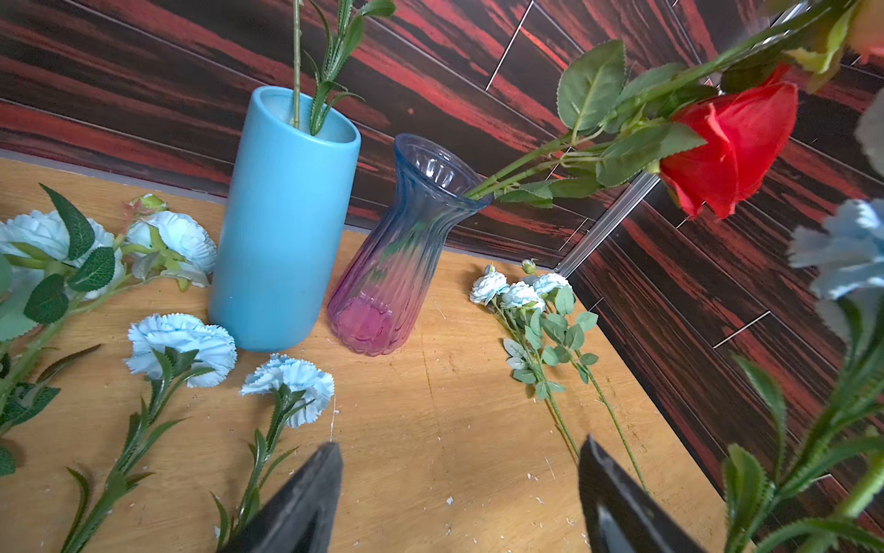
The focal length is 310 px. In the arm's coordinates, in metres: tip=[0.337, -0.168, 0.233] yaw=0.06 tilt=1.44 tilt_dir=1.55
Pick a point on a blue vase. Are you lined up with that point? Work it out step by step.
Blue vase: pixel (286, 215)
Going straight down, the gripper lands: below the picture
Offset right in the picture ≈ -0.105 m
Offset up in the picture ≈ 0.161 m
Picture right, in the arm's axes = (cos(yaw), sin(yaw)) = (cos(0.06), sin(0.06)) = (0.998, 0.060)
Picture up, in the arm's axes = (-sin(yaw), cos(yaw)) = (-0.060, 0.998)
Move = offset right * picture right + offset up * picture up = -0.105 * (0.998, 0.060) + 0.161 * (-0.060, 0.998) = (-0.114, 0.154) m
New position = tip + move = (0.337, -0.168) + (-0.114, 0.154) = (0.223, -0.014) m
Length of the move = sqrt((-0.114)^2 + 0.154^2) = 0.192 m
Lined up (within 0.02 m)? 0.192 >= 0.02, so no
